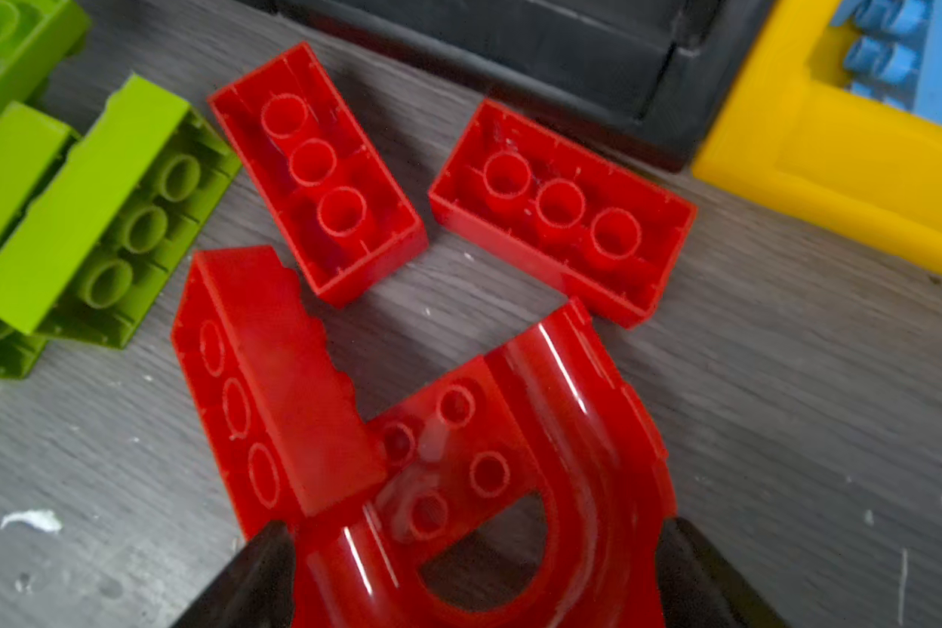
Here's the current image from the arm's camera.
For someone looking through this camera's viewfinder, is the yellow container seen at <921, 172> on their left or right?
Right
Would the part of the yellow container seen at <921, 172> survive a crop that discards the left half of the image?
Yes
